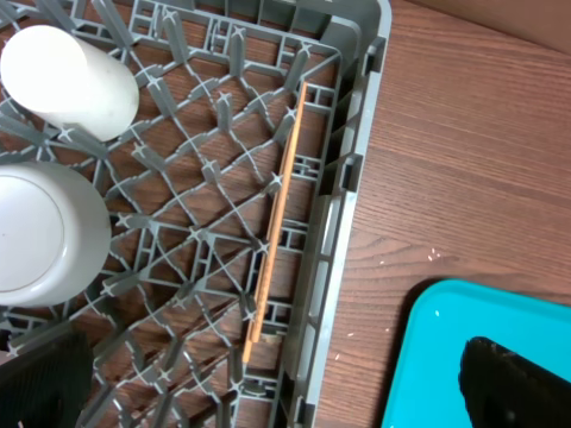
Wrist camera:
Which object has the greater depth, the spot at pixel column 326, row 195 or the spot at pixel column 547, row 199? The farther one is the spot at pixel column 547, row 199.
Let me know the depth of the spot at pixel column 169, row 342. 36.4 centimetres or so.
Report the depth value at the spot at pixel column 54, row 150. Approximately 34.3 centimetres.
Which one is less deep in the scene, the spot at pixel column 129, row 346 or the spot at pixel column 444, row 55? The spot at pixel column 129, row 346 is closer.
I'm wondering how far the spot at pixel column 129, row 346 is from the spot at pixel column 169, row 342. Approximately 3.6 centimetres.
